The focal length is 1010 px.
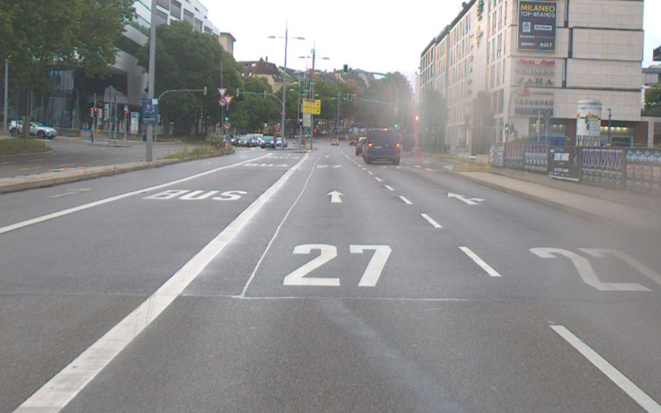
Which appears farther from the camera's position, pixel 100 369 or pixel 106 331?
pixel 106 331

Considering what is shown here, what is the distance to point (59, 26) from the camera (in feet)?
206

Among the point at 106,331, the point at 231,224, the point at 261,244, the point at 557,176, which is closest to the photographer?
the point at 106,331

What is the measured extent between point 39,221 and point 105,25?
202ft

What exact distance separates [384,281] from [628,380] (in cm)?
449

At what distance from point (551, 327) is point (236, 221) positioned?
404 inches

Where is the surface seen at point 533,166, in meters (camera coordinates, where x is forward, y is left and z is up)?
(32.77, -6.65, 1.25)

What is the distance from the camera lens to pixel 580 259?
13111 millimetres

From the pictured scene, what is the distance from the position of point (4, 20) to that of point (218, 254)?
44950mm

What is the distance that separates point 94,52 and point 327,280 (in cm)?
6816

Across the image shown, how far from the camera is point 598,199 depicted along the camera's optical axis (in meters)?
23.7

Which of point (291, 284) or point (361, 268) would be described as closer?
point (291, 284)

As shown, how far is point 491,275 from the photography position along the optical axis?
11.4 metres

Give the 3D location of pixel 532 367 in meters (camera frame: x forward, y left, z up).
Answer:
(6.90, -1.37, -1.04)

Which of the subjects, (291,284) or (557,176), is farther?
(557,176)

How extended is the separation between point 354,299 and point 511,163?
93.4ft

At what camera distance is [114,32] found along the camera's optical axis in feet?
253

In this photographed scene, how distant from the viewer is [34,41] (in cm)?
5881

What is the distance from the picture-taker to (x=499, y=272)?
11.7m

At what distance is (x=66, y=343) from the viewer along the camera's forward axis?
7.53m

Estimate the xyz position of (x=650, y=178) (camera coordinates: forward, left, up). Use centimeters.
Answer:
(2064, -661, 54)

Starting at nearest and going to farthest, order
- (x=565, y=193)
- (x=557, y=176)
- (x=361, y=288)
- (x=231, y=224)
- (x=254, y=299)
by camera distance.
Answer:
(x=254, y=299) → (x=361, y=288) → (x=231, y=224) → (x=565, y=193) → (x=557, y=176)

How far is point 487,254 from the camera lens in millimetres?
13489
